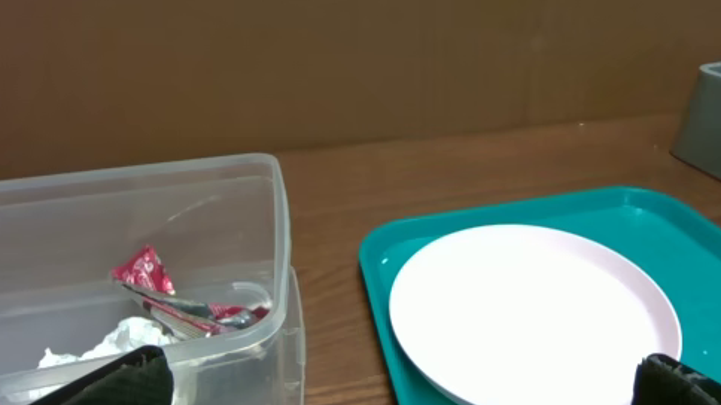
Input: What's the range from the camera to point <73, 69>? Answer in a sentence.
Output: Looking through the camera, point <73, 69> is about 53.9 centimetres away.
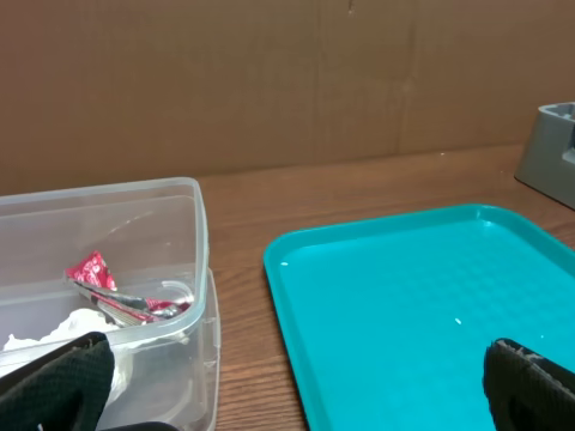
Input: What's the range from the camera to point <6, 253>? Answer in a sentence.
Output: Looking through the camera, point <6, 253> is about 34.6 centimetres away.
